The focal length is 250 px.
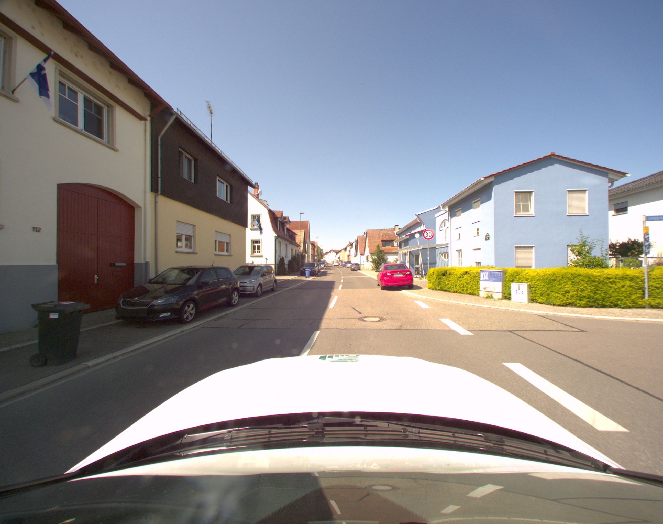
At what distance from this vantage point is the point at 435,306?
8499 millimetres

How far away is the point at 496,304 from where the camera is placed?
28.3ft

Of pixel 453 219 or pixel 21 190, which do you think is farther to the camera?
pixel 453 219

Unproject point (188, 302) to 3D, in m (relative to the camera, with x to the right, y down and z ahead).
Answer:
(-3.91, 1.08, 6.55)

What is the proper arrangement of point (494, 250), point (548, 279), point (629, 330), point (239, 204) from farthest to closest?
point (239, 204)
point (494, 250)
point (548, 279)
point (629, 330)

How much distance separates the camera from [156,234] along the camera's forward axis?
9452 mm

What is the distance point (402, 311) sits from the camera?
7.85 m

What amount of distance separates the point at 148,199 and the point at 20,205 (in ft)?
11.9

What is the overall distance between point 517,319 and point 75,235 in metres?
12.2

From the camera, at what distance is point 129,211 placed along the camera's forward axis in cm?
869

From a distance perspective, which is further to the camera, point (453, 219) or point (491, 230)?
point (453, 219)

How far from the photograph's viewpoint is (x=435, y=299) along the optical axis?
983cm

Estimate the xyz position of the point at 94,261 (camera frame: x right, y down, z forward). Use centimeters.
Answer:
(-725, 2, 744)

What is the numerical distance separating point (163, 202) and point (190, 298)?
521cm

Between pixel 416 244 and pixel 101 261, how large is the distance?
70.5 ft

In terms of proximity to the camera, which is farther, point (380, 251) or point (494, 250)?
point (380, 251)

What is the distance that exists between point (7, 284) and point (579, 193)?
20.8 metres

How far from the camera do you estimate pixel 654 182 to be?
14602 millimetres

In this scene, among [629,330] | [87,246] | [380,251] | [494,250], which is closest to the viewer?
[629,330]

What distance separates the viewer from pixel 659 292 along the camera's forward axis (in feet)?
23.8

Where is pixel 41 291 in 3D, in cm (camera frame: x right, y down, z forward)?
(-698, 72, 588)

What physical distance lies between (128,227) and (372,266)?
38.8 metres

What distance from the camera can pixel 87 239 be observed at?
7.21 metres
